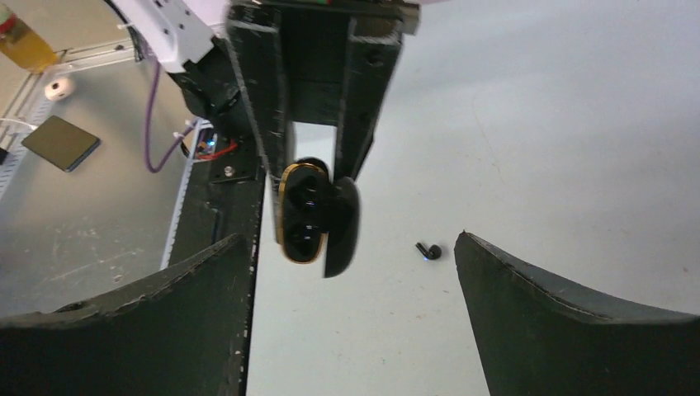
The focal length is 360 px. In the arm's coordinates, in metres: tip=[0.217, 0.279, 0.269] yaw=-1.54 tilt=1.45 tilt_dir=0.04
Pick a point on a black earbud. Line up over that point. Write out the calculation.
Black earbud: pixel (431, 253)
Going straight down, the gripper lands at: (357, 255)
Error right in the picture: about 0.052 m
Error up in the picture: about 0.095 m
Picture right, in the arm's axes = (cos(yaw), sin(yaw)) = (cos(-1.54), sin(-1.54)) = (0.031, -1.000)
Picture up, in the arm's axes = (-sin(yaw), cos(yaw)) = (1.000, 0.031)
Move = error right * picture right + error up * picture up = 0.052 * (0.031, -1.000) + 0.095 * (1.000, 0.031) = (0.097, -0.049) m
Goal = tip + move = (0.217, 0.279) + (0.097, -0.049) = (0.314, 0.230) m
Distance to move = sqrt(0.097^2 + (-0.049)^2) = 0.109 m
Lined up before the move (within 0.02 m)? 0.109 >= 0.02, so no
